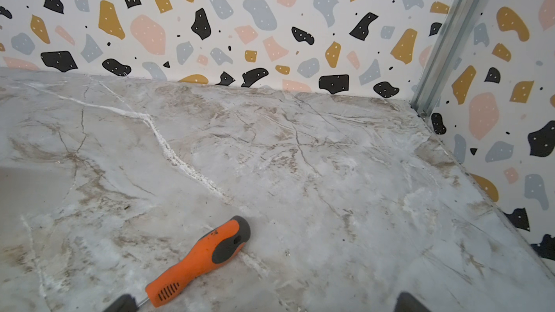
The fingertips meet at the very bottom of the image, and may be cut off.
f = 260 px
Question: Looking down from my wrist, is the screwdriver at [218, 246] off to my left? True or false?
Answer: true

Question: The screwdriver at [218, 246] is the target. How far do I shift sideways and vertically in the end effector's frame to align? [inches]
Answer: left by 1.5 / down by 2.1

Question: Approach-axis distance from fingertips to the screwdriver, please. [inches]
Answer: 3.3

